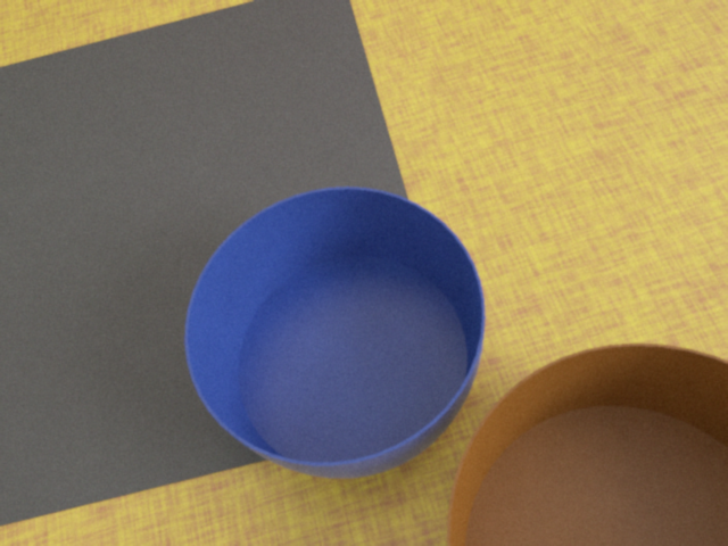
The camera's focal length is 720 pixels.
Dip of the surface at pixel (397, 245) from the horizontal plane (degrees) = 79
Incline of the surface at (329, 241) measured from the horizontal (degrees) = 78
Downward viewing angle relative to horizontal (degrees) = 61
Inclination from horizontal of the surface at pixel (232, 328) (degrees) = 78
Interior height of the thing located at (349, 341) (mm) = 46
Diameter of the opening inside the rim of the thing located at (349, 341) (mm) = 110
